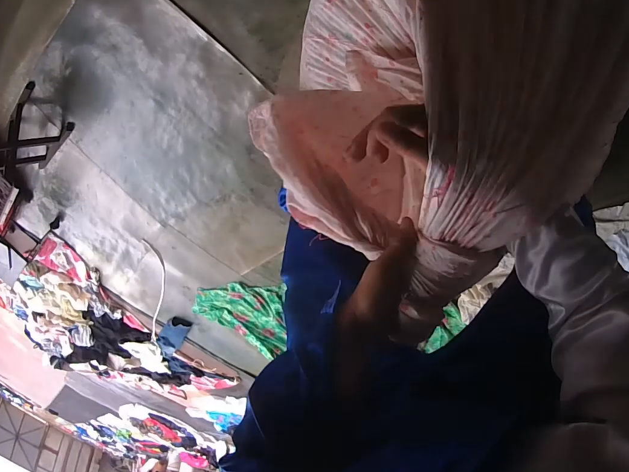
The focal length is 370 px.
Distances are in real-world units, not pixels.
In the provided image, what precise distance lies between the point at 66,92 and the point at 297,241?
923 millimetres

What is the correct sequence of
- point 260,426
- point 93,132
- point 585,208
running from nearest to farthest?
point 260,426 → point 585,208 → point 93,132

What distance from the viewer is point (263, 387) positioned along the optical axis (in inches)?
16.35

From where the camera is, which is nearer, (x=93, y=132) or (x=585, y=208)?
(x=585, y=208)

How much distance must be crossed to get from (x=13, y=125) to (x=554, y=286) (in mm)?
1501

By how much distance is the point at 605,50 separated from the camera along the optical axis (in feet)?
1.135

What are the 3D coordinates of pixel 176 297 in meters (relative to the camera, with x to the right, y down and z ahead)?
(-0.632, 0.275, 1.600)

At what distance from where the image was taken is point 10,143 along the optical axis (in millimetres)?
943

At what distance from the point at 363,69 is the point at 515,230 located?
0.332 m

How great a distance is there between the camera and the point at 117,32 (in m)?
0.781

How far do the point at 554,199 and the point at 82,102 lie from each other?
4.048 feet

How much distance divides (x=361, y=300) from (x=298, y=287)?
0.329 m

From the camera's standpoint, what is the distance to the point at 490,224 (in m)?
0.341

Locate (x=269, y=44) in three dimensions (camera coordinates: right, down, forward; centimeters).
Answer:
(-11.6, -47.4, 82.5)

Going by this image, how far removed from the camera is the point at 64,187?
1223 mm

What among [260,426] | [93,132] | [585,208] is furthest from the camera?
[93,132]

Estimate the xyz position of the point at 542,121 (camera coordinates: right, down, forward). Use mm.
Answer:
(237, -126, 324)

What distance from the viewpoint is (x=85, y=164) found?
1128 mm

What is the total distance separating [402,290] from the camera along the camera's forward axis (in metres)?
0.401

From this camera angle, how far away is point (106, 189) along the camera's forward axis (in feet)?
3.969

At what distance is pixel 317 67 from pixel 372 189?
0.308 m

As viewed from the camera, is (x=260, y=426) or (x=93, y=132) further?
(x=93, y=132)
